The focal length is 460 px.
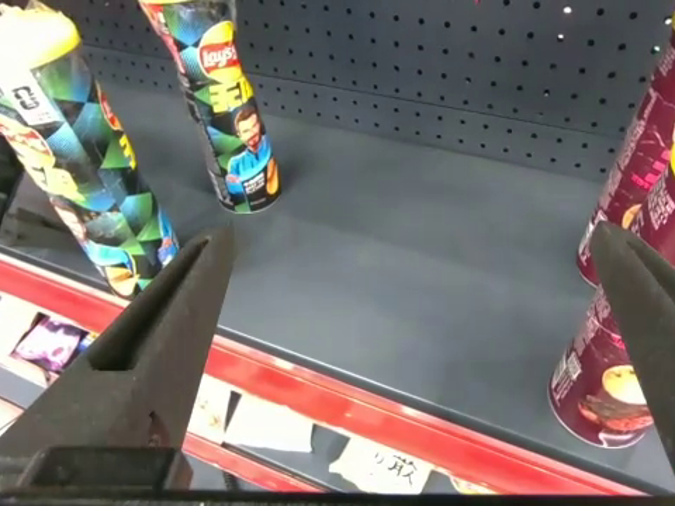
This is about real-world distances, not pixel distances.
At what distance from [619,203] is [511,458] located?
185mm

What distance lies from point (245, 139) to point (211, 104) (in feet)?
0.137

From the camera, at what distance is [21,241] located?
1.520ft

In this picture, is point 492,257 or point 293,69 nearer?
point 492,257

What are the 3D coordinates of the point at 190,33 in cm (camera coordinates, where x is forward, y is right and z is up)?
(32.2, -9.9, 14.9)

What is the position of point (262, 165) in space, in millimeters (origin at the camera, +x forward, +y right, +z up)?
(424, -67, 79)

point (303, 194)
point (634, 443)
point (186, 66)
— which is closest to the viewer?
point (634, 443)

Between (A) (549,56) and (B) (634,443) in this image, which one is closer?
(B) (634,443)

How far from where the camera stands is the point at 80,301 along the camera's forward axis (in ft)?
1.368

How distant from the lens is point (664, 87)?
0.245 metres

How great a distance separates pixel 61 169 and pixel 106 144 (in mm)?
30

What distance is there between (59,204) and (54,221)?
0.190 metres

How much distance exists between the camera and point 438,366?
12.69 inches

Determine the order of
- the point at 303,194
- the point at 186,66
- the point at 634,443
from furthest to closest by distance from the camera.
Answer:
the point at 303,194
the point at 186,66
the point at 634,443

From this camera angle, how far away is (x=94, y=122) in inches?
11.43

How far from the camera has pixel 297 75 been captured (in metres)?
0.527

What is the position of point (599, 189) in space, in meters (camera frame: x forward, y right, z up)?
(0.441, 0.262, 0.064)

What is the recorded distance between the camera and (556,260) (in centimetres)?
38.0

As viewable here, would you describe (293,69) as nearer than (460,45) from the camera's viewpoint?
No

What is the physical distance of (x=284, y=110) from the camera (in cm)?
56.7

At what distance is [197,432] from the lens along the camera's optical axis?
737mm

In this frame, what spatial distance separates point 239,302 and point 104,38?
0.472 m

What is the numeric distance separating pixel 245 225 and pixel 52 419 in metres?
0.380
